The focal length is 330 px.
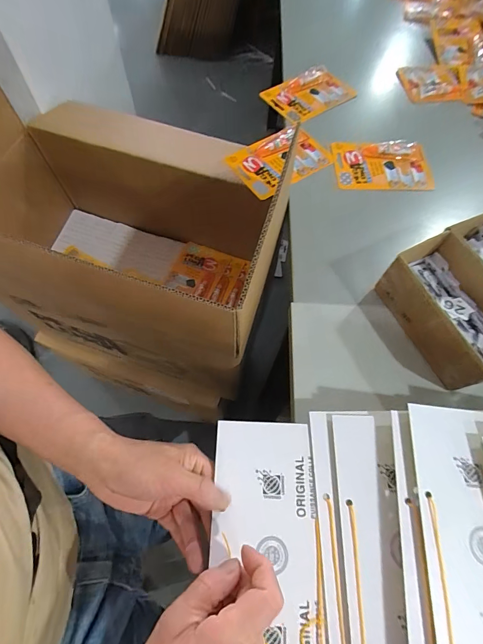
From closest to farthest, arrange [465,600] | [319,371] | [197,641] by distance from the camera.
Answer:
[197,641]
[465,600]
[319,371]

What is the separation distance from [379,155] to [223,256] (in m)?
0.35

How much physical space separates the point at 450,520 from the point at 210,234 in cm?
60.4

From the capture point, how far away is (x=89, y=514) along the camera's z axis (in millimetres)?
377

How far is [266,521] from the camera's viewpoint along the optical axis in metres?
0.30

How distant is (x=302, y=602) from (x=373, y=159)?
23.16 inches

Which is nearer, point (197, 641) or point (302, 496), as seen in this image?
point (197, 641)

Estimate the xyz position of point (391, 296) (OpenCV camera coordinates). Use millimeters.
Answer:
(193, -33, 431)

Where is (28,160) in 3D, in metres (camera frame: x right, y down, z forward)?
(-0.377, -0.285, 0.589)

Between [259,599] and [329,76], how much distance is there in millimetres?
732

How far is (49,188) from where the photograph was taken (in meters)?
0.65

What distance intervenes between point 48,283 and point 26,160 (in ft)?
1.01

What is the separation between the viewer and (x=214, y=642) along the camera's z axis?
20.3 centimetres

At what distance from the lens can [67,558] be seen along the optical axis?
318 mm

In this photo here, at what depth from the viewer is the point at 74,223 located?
74.8 centimetres

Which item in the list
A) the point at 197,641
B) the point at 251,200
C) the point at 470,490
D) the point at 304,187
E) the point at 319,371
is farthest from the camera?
the point at 251,200

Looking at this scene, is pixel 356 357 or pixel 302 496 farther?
pixel 356 357

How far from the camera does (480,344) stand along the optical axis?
39.1 cm

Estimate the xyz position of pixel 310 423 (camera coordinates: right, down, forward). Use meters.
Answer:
(0.069, 0.101, 0.332)

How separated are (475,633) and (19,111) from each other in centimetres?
90.5

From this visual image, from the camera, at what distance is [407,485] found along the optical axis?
0.29 meters

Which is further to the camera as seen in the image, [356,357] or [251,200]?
[251,200]

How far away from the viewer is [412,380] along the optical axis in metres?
0.41
